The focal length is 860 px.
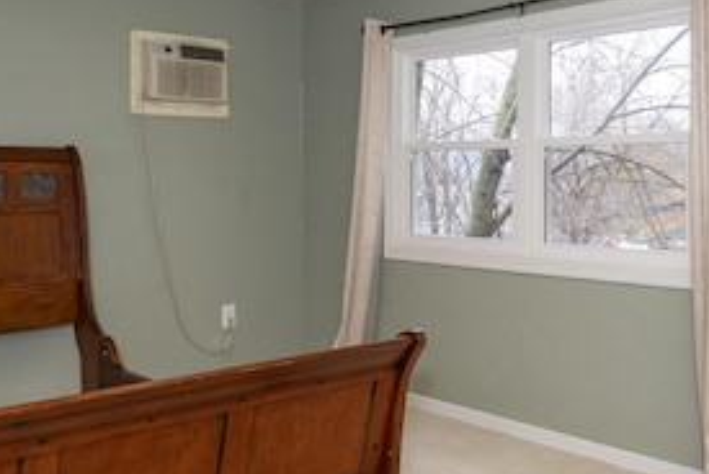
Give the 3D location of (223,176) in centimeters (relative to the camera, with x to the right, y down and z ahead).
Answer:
(-77, -35, 505)

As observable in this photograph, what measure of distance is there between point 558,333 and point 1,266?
2.63 meters

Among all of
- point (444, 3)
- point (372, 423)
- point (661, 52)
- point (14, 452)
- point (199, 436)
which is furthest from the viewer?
point (444, 3)

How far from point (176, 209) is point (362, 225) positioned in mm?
1050

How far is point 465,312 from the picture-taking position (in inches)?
179

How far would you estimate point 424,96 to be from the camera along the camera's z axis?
4919 millimetres

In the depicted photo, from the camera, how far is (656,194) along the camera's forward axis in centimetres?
379

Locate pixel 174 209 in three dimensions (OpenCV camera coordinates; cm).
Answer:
(-101, -15, 482)

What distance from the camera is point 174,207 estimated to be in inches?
190

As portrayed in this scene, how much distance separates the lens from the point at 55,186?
13.8 ft

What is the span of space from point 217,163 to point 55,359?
1443 millimetres

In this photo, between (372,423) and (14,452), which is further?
(372,423)

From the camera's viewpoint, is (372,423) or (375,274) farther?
(375,274)

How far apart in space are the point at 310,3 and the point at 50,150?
198 centimetres

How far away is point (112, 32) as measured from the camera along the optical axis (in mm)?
4553

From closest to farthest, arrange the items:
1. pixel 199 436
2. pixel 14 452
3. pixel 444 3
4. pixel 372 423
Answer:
1. pixel 14 452
2. pixel 199 436
3. pixel 372 423
4. pixel 444 3

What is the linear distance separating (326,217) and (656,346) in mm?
2260

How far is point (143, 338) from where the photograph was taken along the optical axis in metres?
4.70

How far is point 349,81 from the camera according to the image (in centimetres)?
509

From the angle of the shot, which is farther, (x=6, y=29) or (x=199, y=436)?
(x=6, y=29)

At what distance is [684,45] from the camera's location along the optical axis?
370cm

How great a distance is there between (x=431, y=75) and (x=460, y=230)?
910 millimetres

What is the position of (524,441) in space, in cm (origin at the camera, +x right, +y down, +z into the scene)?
(84, 101, 420)
